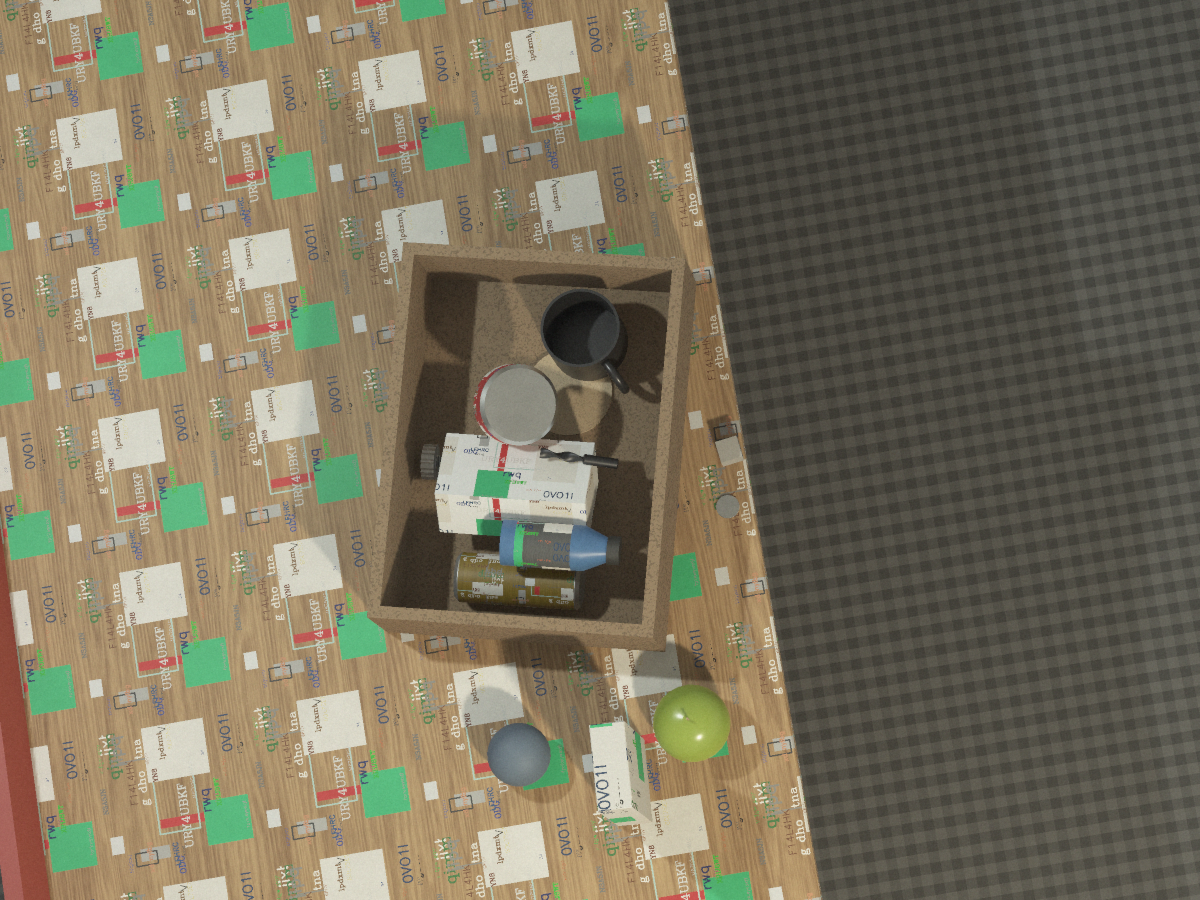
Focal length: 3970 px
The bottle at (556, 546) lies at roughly 4.11 m from the camera.
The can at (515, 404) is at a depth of 4.13 m.
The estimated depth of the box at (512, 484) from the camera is 4.14 m.
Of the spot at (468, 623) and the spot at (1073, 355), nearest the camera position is the spot at (468, 623).
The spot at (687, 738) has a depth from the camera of 4.10 m.
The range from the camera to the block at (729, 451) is 4.20 m.
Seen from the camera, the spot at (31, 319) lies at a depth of 4.34 m.
